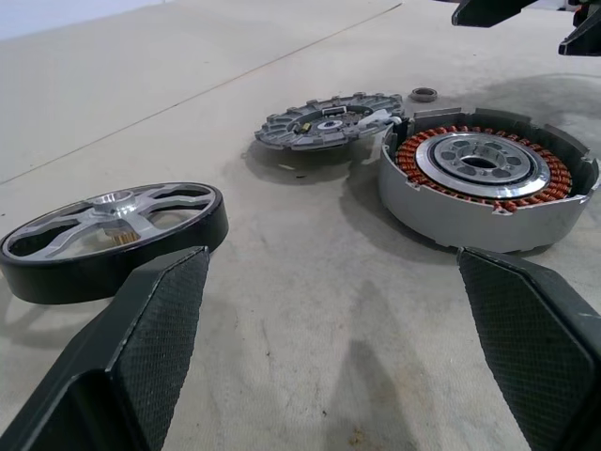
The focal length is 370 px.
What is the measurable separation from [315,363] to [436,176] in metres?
0.10

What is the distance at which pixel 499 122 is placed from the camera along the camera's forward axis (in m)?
0.19

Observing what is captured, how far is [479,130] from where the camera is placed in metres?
0.20

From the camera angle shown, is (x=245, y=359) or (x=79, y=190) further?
(x=79, y=190)

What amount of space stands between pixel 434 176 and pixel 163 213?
4.95 inches

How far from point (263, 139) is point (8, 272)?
0.470 ft

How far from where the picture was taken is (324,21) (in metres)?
0.48

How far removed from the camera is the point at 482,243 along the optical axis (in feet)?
0.48

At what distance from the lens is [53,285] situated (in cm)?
11.5

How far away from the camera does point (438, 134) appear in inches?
7.60

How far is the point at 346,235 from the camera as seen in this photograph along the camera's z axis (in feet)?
0.55

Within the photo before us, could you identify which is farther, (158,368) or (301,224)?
(301,224)

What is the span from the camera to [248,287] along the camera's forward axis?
0.15 metres

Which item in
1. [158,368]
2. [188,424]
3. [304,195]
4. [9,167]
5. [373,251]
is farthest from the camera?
[9,167]

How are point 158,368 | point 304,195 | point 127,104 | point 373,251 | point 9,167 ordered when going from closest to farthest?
point 158,368 → point 373,251 → point 304,195 → point 9,167 → point 127,104

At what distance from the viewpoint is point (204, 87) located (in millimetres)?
322

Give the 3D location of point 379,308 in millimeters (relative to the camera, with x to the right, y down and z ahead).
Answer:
(29, 30, 136)

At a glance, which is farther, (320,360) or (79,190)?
(79,190)

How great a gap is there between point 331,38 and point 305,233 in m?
0.33

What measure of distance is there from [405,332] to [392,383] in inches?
0.79

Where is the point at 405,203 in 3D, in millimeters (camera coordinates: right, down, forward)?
(46, -10, 162)

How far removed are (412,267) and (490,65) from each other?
0.27m

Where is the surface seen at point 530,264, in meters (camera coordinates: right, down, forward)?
(0.049, 0.008, 0.078)
